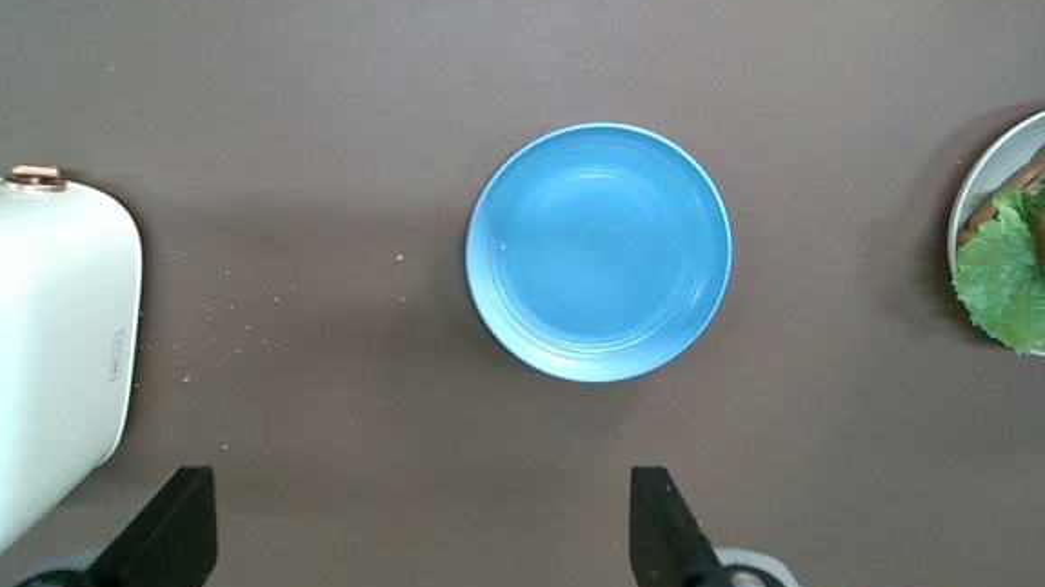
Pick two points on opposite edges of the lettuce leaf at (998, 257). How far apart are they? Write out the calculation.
Actual span ~ 11.1 cm
Opposite edges: (998, 193), (998, 340)
Apparent span = 340 - 193 = 147 px
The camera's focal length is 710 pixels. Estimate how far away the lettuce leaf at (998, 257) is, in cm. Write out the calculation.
Distance = focal length * actual span / apparent span = 710 * 11.1 / 147 = 53.6 cm
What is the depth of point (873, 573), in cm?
59.8
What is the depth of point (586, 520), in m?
0.587
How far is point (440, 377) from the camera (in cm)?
56.6
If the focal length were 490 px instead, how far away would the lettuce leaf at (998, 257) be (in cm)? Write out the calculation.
Distance = focal length * actual span / apparent span = 490 * 11.1 / 147 = 37.0 cm
